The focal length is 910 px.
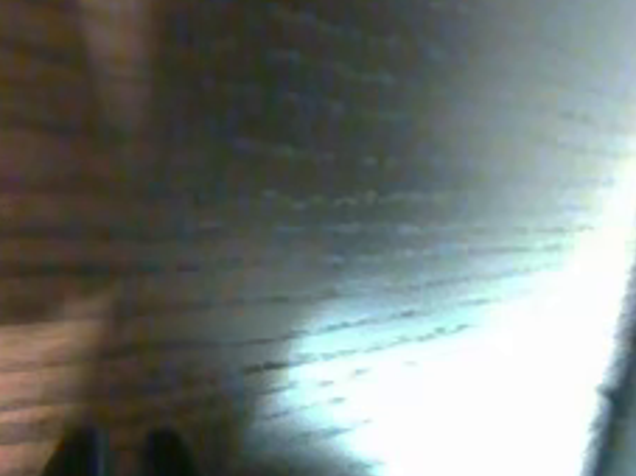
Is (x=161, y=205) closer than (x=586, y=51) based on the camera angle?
Yes

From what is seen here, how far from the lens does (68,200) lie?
0.338 feet

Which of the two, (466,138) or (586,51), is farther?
(586,51)

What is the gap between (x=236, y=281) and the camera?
141 mm

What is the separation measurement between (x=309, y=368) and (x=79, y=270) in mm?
74

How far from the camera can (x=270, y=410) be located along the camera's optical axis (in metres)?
0.171

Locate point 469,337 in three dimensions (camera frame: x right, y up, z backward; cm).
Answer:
(3.5, -2.4, -24.0)

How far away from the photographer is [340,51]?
13.5cm

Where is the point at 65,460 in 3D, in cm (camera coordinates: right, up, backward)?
(-2.3, -2.0, -8.2)

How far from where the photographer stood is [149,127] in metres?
0.109

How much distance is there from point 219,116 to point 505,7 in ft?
0.250

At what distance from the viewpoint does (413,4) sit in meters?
0.146

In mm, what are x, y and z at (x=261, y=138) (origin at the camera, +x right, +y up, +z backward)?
(-8, 14, -129)

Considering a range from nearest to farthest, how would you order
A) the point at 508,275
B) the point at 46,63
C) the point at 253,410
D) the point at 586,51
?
1. the point at 46,63
2. the point at 253,410
3. the point at 586,51
4. the point at 508,275

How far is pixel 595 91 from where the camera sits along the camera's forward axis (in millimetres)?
231

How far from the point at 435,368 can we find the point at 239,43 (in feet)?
0.441

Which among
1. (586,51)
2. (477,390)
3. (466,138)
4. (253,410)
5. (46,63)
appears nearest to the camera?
(46,63)

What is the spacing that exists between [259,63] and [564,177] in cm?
14.0

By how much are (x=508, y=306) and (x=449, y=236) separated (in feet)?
0.195

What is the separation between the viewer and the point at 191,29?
0.107m

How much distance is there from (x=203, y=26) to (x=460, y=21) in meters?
0.067

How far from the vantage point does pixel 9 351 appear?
106 millimetres

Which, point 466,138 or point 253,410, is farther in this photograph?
point 466,138
